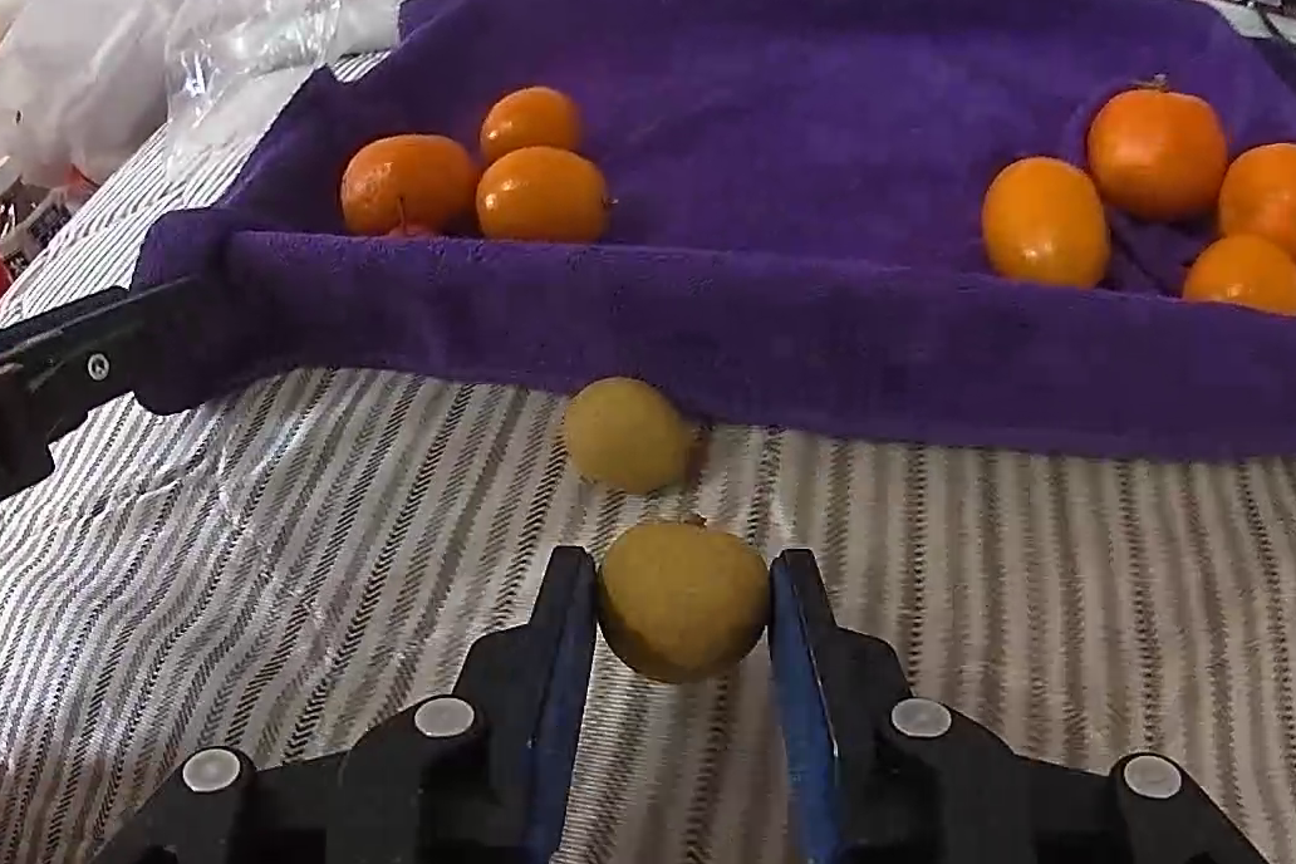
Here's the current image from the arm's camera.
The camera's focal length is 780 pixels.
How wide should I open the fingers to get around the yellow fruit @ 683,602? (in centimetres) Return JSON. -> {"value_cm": 2.5}
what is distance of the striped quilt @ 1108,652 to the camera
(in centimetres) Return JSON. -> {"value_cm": 12.2}
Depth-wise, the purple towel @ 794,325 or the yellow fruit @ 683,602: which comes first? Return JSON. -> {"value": "yellow fruit"}
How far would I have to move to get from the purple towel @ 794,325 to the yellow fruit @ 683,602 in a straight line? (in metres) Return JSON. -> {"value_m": 0.066}
